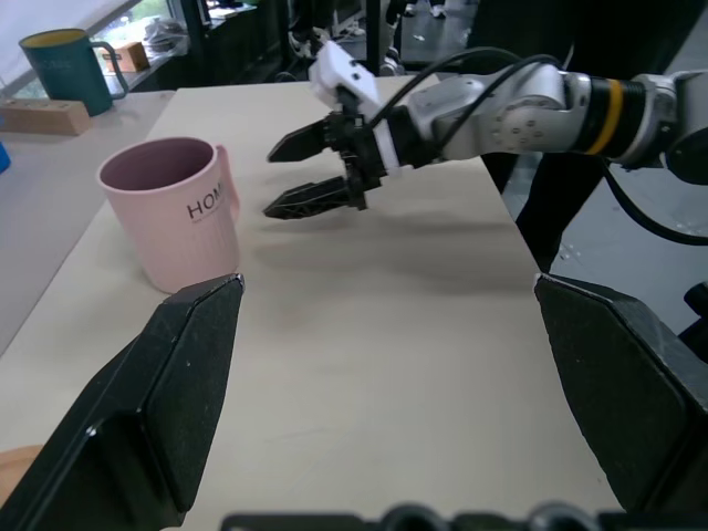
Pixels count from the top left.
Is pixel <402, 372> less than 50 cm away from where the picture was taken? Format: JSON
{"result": true}
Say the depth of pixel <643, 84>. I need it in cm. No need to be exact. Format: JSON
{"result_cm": 32}
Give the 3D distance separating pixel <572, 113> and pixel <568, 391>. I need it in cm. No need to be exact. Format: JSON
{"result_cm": 29}
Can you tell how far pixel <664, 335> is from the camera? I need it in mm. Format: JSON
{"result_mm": 70}
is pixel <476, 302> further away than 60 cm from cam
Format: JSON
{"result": false}
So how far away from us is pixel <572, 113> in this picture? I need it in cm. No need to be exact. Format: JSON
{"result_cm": 32}
